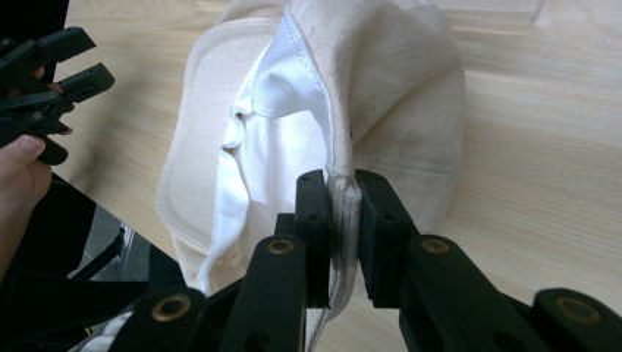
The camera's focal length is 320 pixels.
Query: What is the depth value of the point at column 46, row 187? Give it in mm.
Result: About 343 mm.
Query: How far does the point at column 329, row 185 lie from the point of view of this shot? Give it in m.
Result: It's roughly 0.098 m from the lens.
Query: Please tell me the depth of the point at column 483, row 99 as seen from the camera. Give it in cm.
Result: Estimated at 18.4 cm.
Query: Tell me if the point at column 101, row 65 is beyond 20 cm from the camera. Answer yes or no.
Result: yes
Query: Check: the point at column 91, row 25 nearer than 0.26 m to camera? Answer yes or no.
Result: no
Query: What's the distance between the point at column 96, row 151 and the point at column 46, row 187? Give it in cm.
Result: Roughly 7.0 cm in a straight line.
